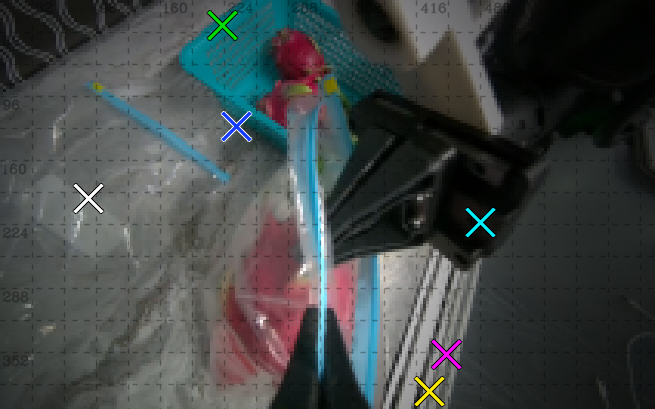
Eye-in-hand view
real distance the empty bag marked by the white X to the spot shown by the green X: 31 centimetres
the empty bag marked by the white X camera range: 33 centimetres
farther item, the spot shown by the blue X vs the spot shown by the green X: the spot shown by the blue X
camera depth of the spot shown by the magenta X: 35 centimetres
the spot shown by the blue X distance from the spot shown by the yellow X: 50 centimetres
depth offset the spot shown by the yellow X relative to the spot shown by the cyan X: 22 centimetres
